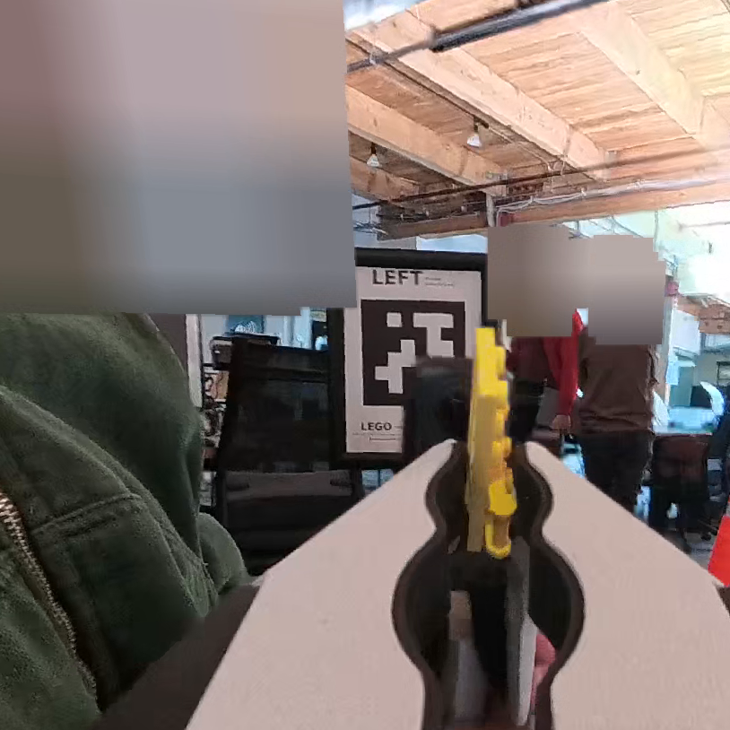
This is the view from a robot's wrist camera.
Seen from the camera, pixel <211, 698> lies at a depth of 7.8 cm.
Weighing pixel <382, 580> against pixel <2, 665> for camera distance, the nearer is pixel <382, 580>.
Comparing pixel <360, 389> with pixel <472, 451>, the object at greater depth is pixel <360, 389>.
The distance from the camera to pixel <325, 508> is 234.1 cm.
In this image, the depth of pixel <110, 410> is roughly 31.0 cm.
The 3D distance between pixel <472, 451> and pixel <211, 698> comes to 6.9 cm.
